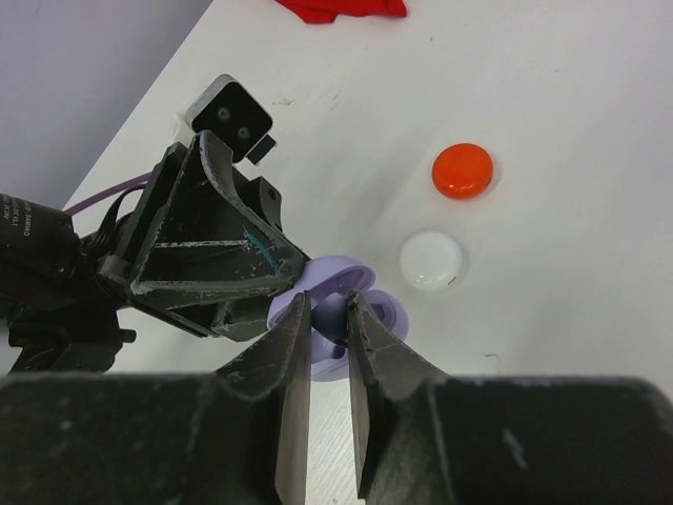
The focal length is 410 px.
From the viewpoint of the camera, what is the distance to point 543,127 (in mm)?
336

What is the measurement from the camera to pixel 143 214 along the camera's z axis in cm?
20.6

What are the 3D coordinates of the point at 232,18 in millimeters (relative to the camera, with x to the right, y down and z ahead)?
(-149, -338, 584)

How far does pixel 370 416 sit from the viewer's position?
0.07m

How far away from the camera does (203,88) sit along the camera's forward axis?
0.55 m

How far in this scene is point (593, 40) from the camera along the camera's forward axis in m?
0.34

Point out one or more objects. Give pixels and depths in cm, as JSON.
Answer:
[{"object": "white disc", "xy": [430, 260], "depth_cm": 32.6}, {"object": "orange disc", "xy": [462, 170], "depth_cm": 33.3}]

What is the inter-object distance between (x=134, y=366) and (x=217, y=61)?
0.41m

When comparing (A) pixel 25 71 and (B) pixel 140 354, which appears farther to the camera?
(A) pixel 25 71

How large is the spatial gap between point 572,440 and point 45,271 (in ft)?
0.87

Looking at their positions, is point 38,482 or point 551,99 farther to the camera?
point 551,99

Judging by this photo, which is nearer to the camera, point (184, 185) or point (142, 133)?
point (184, 185)

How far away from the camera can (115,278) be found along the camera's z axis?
0.18 meters

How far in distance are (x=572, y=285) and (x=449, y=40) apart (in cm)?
27.0

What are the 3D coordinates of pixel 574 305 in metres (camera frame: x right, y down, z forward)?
(0.165, 0.036, 0.282)

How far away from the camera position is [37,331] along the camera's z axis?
0.25 m

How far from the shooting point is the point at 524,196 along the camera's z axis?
323 millimetres

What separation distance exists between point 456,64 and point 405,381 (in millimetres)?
394
